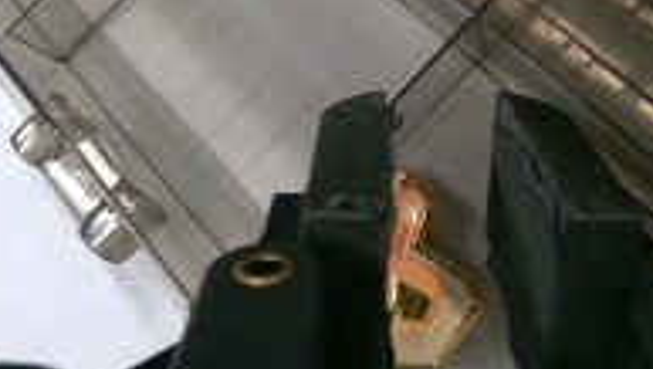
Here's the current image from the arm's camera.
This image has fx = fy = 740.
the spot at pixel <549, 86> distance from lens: 13 centimeters.
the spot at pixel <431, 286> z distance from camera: 12 centimeters.
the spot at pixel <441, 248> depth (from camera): 13 centimeters.
